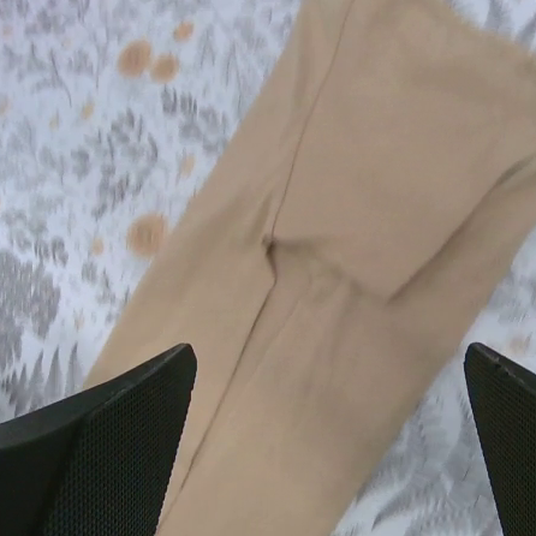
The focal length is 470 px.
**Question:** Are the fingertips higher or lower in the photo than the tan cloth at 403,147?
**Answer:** lower

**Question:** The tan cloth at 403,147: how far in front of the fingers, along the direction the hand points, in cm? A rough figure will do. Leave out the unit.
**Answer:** 22

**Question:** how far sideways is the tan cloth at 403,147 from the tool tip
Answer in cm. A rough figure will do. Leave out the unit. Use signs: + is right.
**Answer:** 5

